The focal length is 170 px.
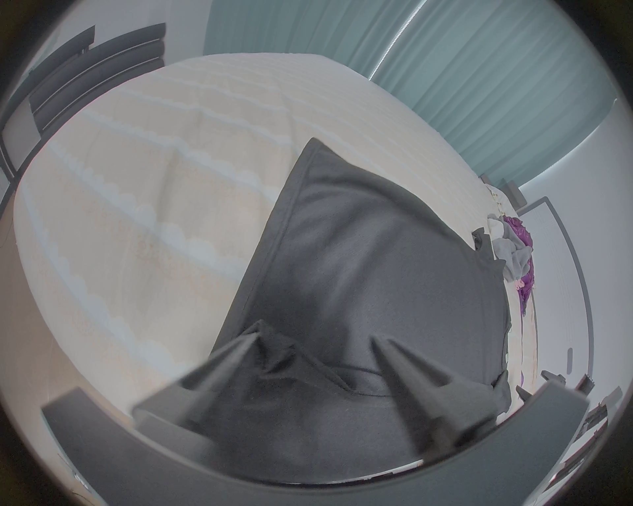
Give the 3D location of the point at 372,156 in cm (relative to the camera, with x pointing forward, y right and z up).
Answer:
(25.0, 9.3, 15.9)

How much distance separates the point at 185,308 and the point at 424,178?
433 mm

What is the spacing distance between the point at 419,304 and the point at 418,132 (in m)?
0.66

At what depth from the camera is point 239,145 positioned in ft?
0.51

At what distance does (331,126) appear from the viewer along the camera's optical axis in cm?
23.9

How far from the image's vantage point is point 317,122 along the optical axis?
0.23m

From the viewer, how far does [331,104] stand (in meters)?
0.29

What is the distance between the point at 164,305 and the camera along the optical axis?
0.282ft

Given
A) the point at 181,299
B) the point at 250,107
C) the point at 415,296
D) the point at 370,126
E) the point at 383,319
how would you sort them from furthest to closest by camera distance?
the point at 370,126, the point at 250,107, the point at 415,296, the point at 383,319, the point at 181,299

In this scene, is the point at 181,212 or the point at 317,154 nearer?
the point at 181,212

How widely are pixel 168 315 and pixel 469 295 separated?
0.38 metres

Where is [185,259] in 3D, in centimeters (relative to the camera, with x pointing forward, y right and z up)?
(10.2, -9.1, -0.4)

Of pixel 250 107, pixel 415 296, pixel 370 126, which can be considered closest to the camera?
pixel 415 296

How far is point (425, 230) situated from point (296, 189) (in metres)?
0.19

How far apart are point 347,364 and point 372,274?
0.268 ft

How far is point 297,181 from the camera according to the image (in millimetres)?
158

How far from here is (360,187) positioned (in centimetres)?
18.4

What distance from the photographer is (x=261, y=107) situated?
19.7 cm

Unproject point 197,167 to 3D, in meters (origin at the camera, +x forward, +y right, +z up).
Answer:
(0.128, -0.109, 0.078)

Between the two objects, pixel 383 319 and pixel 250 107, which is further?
pixel 250 107

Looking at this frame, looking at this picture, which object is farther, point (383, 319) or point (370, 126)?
point (370, 126)

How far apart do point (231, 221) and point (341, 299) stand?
0.11 m

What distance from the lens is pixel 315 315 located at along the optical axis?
119 millimetres
